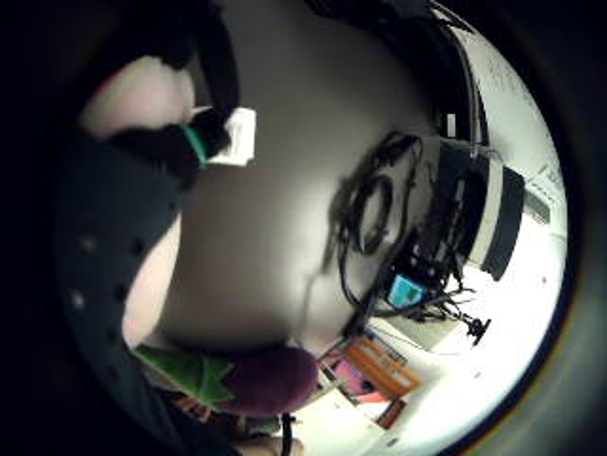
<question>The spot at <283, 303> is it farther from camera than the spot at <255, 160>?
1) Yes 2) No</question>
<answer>1)</answer>
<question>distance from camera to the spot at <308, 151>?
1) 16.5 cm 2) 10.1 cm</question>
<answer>2)</answer>
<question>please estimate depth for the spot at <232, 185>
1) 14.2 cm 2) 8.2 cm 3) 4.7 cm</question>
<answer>2)</answer>
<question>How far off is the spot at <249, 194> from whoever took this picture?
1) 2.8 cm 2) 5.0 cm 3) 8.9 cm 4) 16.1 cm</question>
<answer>3)</answer>
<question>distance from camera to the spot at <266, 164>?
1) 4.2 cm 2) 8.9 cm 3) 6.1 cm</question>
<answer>2)</answer>
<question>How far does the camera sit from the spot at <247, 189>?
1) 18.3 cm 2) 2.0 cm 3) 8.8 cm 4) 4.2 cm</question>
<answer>3)</answer>
